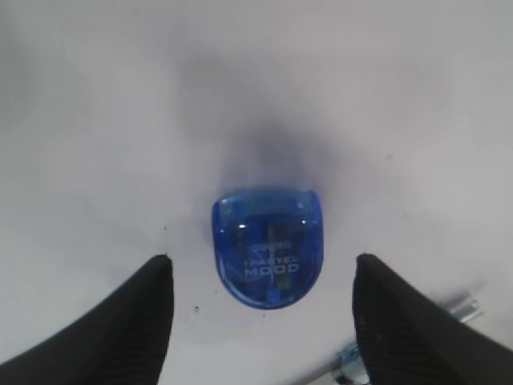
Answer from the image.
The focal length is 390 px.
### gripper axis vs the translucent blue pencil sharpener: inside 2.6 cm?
yes

